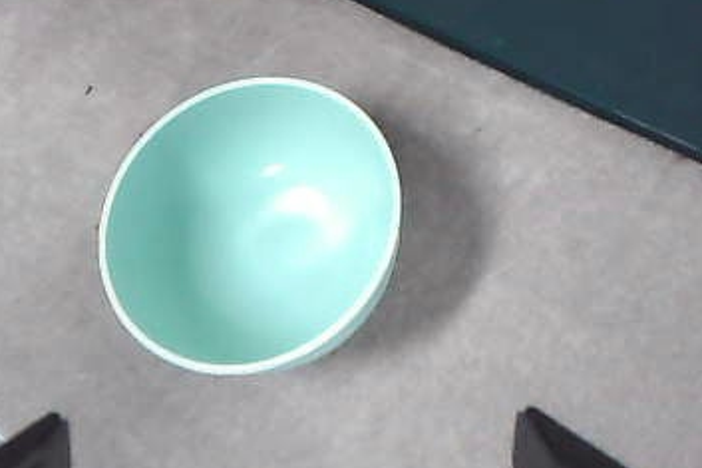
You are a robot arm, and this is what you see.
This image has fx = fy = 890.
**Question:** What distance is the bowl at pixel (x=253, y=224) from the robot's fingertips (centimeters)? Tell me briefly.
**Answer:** From the end effector fingertips to the bowl at pixel (x=253, y=224) it is 26.7 cm.

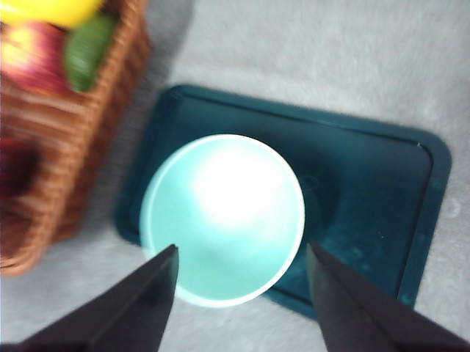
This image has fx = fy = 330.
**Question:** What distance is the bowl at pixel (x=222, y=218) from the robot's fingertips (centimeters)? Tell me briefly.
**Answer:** From the end effector fingertips to the bowl at pixel (x=222, y=218) it is 17.4 cm.

